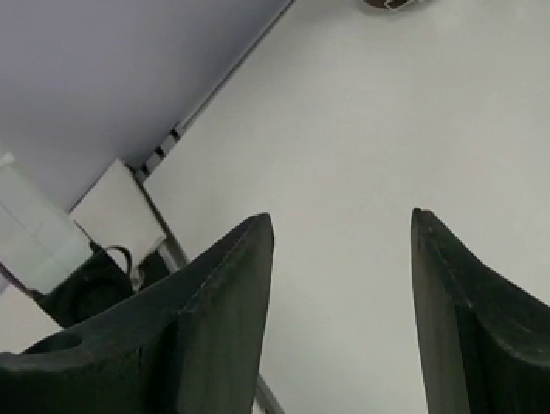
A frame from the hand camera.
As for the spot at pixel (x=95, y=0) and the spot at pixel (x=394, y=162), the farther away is the spot at pixel (x=95, y=0).
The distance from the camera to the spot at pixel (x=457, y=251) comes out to 11.1 centimetres.
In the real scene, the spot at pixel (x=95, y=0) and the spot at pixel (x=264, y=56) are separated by 19.6 centimetres, point to point.
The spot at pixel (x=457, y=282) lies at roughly 9.5 centimetres from the camera.
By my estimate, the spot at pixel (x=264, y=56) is 71.7 centimetres from the camera.
